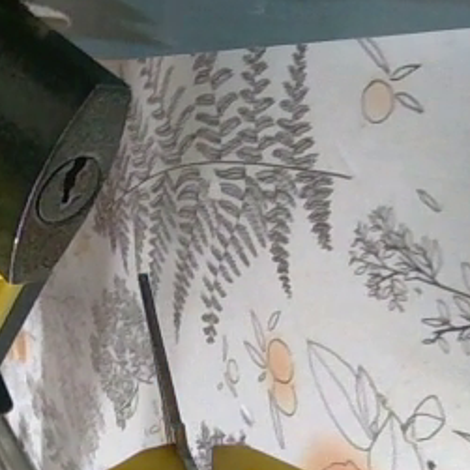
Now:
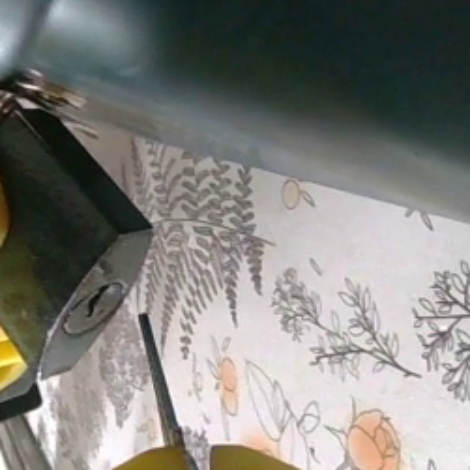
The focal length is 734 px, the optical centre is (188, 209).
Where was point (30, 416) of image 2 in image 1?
[10, 416]
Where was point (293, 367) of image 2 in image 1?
[391, 348]
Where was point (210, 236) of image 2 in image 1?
[243, 180]
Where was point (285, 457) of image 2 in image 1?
out of view
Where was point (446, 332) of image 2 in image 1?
out of view
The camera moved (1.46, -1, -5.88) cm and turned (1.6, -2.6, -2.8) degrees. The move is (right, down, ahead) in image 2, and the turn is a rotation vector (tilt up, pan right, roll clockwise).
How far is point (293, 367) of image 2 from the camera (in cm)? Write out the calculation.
Same point in image 1: (391, 348)
Lens distortion: small
Without the rotation = (391, 348) rotated by (-1.6, 2.6, 2.8) degrees = (421, 382)
Parallax in x = 421 - 293 = 128 px
Pixels from centre = 421 - 188 = 233 px
Depth = (focal length × move right - pixels from centre × move ahead) / parallax = (734 × 1.46 - 233 × (-5.88)) / 128 = (1071.64 - (-1370.04)) / 128 = 2441.68 / 128 = 19.1 cm
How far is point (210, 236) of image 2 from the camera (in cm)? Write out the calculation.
Same point in image 1: (243, 180)
Lens distortion: small
Without the rotation = (243, 180) rotated by (-1.6, 2.6, 2.8) degrees = (277, 204)
Parallax in x = 277 - 210 = 67 px
Pixels from centre = 277 - 188 = 89 px
Depth = (focal length × move right - pixels from centre × move ahead) / parallax = (734 × 1.46 - 89 × (-5.88)) / 67 = (1071.64 - (-523.32)) / 67 = 1594.96 / 67 = 23.8 cm
